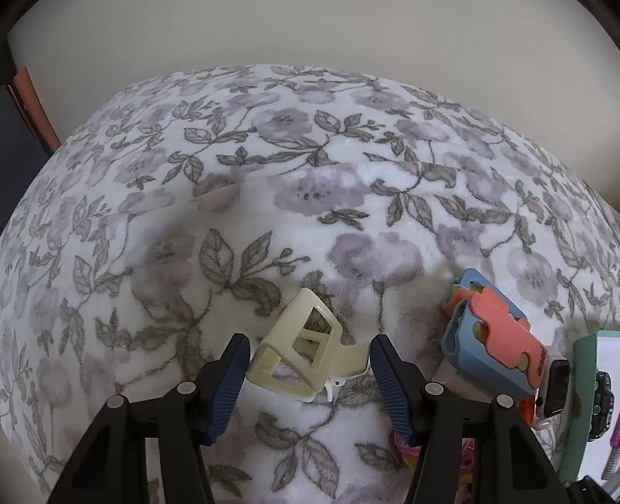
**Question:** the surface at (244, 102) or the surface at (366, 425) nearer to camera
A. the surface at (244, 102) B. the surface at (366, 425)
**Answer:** B. the surface at (366, 425)

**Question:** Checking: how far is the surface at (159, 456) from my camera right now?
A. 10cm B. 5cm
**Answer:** A. 10cm

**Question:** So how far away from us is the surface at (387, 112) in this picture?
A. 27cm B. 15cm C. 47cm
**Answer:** A. 27cm

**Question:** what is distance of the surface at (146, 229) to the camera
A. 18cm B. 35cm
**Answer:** A. 18cm

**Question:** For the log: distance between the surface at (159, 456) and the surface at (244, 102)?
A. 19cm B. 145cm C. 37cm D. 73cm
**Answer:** C. 37cm

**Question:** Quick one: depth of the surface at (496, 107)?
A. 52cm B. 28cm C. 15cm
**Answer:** B. 28cm

